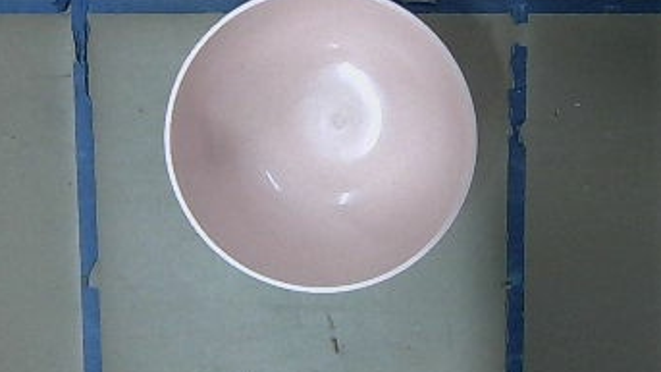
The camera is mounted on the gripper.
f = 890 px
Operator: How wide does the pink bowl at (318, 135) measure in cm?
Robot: 14.8 centimetres.
